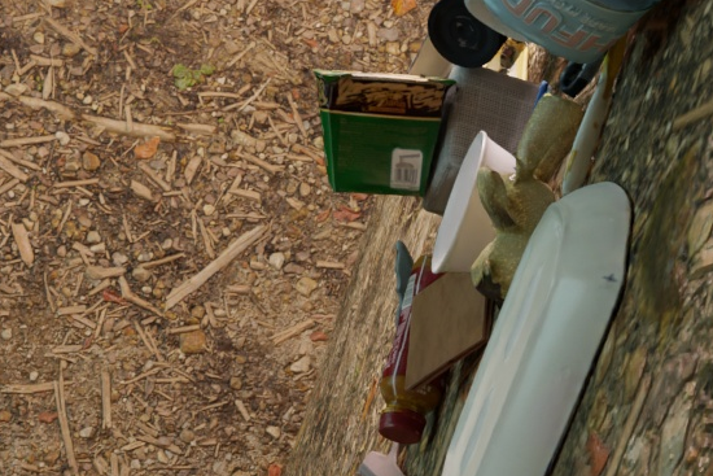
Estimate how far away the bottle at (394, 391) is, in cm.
110.1
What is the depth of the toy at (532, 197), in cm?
83.5
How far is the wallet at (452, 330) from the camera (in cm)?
102.2
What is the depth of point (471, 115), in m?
1.006
